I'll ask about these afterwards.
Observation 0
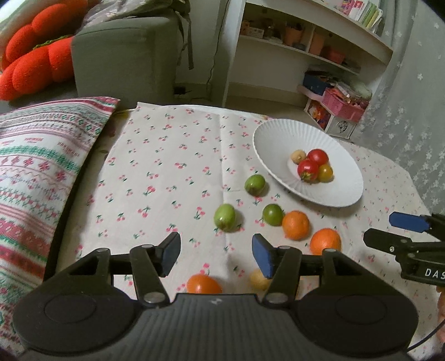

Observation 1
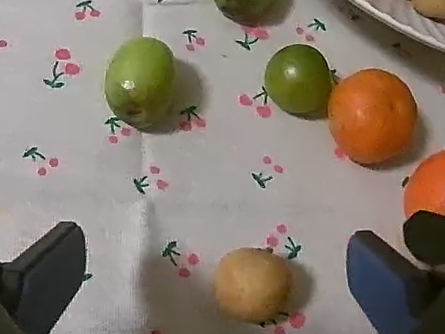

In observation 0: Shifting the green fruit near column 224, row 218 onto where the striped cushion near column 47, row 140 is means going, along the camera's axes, 25.5 centimetres to the left, 10.4 centimetres up and 2.0 centimetres back.
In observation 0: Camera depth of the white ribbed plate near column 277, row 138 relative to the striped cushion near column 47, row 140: farther.
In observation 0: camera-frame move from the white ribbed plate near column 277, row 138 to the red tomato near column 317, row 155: 6.5 centimetres to the right, 3.4 centimetres down and 2.9 centimetres back
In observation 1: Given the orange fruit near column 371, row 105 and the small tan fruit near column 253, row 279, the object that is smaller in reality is the small tan fruit.
